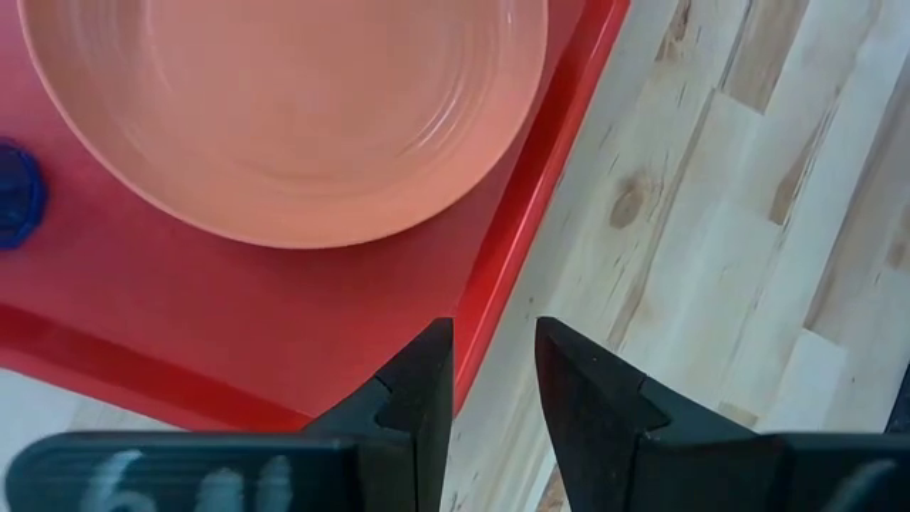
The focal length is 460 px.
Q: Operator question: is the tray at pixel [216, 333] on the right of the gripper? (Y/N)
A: N
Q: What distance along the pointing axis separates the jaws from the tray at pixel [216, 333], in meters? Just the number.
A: 0.126
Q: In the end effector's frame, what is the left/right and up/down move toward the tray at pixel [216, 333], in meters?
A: 0.144 left, then 0.068 down
